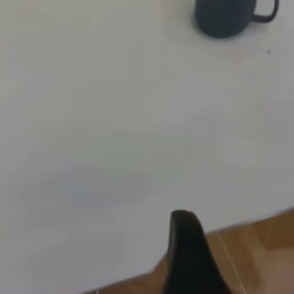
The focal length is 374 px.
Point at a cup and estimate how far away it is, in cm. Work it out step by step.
Position in the image: (225, 16)
Edge pixels: (195, 19), (273, 19)
Size in pixels = 273 - 195 = 78 px
True size ≈ 12.5 cm
Distance = focal length · true size / size in pixels = 374 · 12.5 / 78 = 59.9 cm
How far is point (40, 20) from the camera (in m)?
0.650
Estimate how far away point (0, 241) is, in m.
0.474
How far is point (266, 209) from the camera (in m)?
0.476
